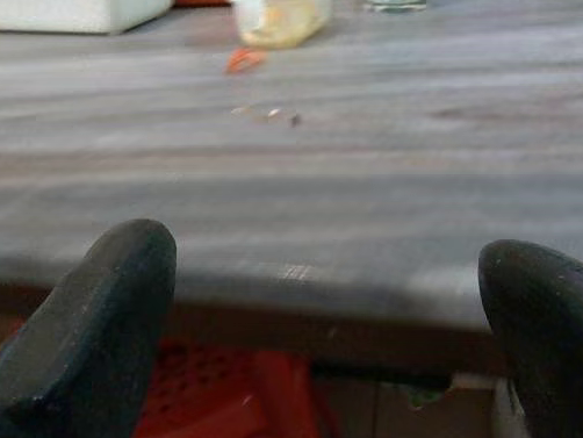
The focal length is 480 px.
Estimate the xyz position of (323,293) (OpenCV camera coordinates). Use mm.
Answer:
(9, 22, 138)

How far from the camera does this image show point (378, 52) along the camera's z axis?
30.5 cm

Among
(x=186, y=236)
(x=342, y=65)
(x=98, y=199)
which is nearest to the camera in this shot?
(x=186, y=236)

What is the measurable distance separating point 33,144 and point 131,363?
196 mm

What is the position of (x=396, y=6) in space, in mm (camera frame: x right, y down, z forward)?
(89, -179, 392)

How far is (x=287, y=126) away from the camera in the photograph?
0.737 ft

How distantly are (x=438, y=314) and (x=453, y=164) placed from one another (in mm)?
76

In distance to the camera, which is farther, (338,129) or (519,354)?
(338,129)

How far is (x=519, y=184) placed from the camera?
168 mm

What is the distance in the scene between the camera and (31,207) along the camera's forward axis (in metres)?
0.186

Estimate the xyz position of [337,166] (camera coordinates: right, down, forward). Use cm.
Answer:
(1.9, -2.1, 19.0)

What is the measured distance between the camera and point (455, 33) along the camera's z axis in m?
0.327

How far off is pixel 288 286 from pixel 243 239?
0.026 m

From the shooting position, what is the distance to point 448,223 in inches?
6.04

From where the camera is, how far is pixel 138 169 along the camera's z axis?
20.3 centimetres

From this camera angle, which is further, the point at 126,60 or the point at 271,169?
the point at 126,60

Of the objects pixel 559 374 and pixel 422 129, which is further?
pixel 422 129

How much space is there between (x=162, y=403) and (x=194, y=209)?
0.309 m

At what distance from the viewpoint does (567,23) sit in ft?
1.061

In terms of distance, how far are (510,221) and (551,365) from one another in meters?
0.085

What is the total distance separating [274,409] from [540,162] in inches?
14.54

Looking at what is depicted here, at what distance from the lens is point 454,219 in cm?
15.5

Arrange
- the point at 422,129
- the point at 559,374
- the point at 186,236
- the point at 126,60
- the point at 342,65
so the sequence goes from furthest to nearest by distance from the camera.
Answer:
the point at 126,60, the point at 342,65, the point at 422,129, the point at 186,236, the point at 559,374
